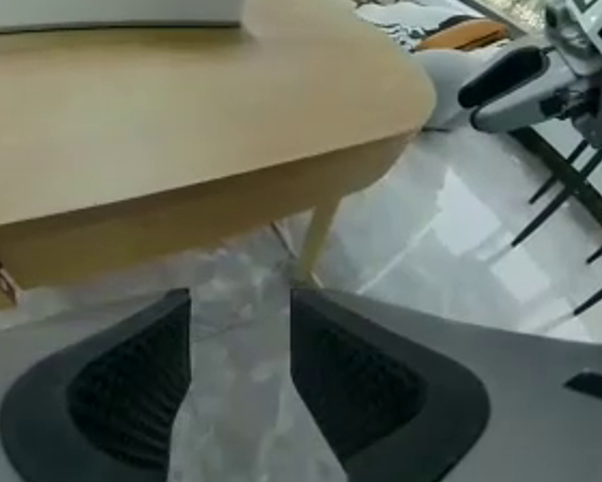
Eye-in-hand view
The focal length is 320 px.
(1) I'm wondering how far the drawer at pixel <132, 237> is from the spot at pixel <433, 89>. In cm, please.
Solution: 36.1 centimetres
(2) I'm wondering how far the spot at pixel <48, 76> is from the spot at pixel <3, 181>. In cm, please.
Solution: 10.1 centimetres
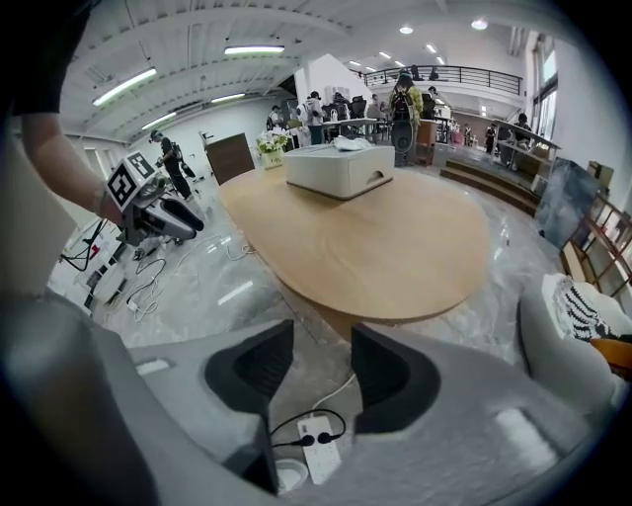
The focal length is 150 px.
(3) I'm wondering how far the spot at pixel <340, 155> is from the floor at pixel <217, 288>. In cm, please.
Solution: 90.9 centimetres
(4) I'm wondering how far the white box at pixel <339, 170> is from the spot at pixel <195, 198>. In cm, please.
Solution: 384.8 centimetres
